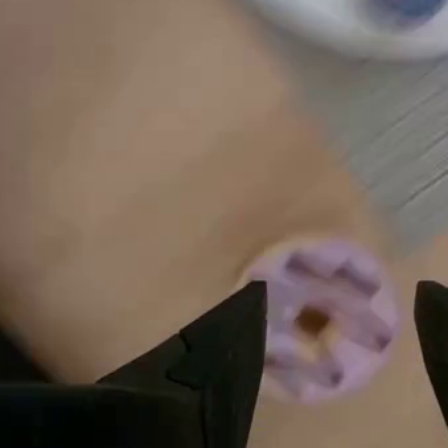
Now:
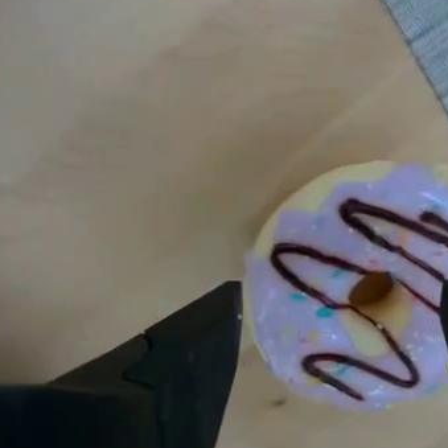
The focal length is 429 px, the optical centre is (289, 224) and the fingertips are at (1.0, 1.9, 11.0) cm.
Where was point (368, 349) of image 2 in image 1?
[306, 359]
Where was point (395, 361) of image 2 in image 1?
[327, 367]
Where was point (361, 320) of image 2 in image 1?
[303, 338]
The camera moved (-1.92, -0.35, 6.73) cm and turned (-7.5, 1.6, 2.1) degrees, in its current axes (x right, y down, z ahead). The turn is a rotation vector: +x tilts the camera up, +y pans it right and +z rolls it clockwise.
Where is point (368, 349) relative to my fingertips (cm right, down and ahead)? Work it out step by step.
In image 1: (306, 359)
Lens distortion: small
Without the rotation = (306, 359) rotated by (7.5, -1.6, -2.1) degrees = (297, 299)
Shift in x = 297 − 368 = -71 px
Pixels from centre = 297 − 289 = 8 px
Depth = (focal length × move right − pixels from centre × move ahead) / shift = (429 × (-1.92) − 8 × 6.73) / (-71) = (-823.68 − 53.84) / (-71) = -877.52 / (-71) = 12.4 cm
Right of the camera = (x − centre x) × depth / focal length = (368 − 289) × 12.4 / 429 = 2.3 cm
Down from the camera = (y − centre y) × depth / focal length = (349 − 224) × 12.4 / 429 = 3.6 cm
Offset = (right, down, depth) − fingertips = (2.3, 3.6, 12.4) − (1.0, 1.9, 11.0) = (1.3, 1.7, 1.4) cm
If I closed now, would that point be between the fingertips? no
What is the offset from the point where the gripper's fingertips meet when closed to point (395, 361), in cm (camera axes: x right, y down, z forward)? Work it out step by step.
In image 1: (327, 367)
Lens distortion: small
Without the rotation = (327, 367) rotated by (7.5, -1.6, -2.1) degrees = (318, 305)
Shift in x = 318 − 395 = -77 px
Pixels from centre = 318 − 289 = 29 px
Depth = (focal length × move right − pixels from centre × move ahead) / shift = (429 × (-1.92) − 29 × 6.73) / (-77) = (-823.68 − 195.17) / (-77) = -1018.85 / (-77) = 13.2 cm
Right of the camera = (x − centre x) × depth / focal length = (395 − 289) × 13.2 / 429 = 3.3 cm
Down from the camera = (y − centre y) × depth / focal length = (361 − 224) × 13.2 / 429 = 4.2 cm
Offset = (right, down, depth) − fingertips = (3.3, 4.2, 13.2) − (1.0, 1.9, 11.0) = (2.3, 2.3, 2.2) cm
If I closed now, would that point be between the fingertips? no
